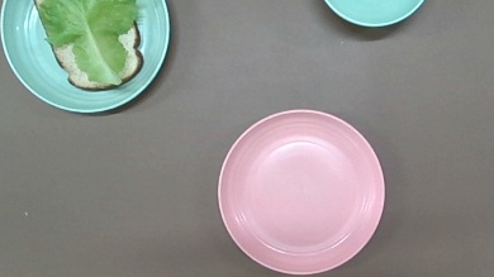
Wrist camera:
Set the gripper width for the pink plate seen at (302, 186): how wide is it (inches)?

7.7 in

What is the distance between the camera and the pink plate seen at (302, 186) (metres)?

0.599 m

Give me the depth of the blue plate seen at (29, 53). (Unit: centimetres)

58.7 cm

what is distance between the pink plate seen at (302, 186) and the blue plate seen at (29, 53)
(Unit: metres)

0.365 m

